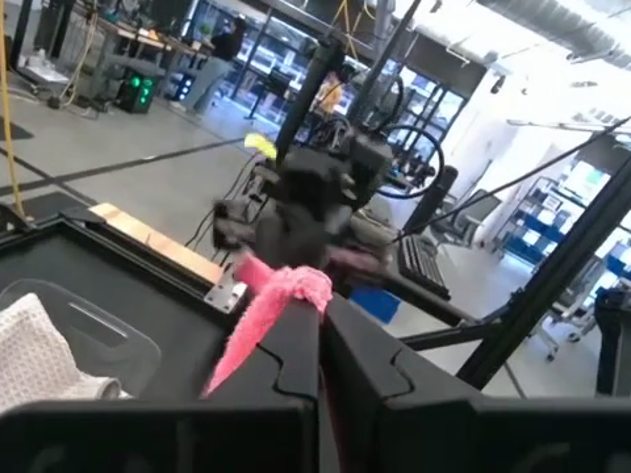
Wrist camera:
Q: Which is nearest the camera out of pixel x=182, y=134 and pixel x=559, y=296?
A: pixel x=559, y=296
Q: Give me the depth of pixel x=558, y=318.
A: 4.77 m
Q: Please tell me the depth of pixel x=546, y=392 as seen from the camera.
A: 3.35 m
Q: What's the distance to pixel x=220, y=439 from the camera position?
A: 0.03 m
Q: Find the distance between pixel x=212, y=28 and the camera.
A: 4.99 m
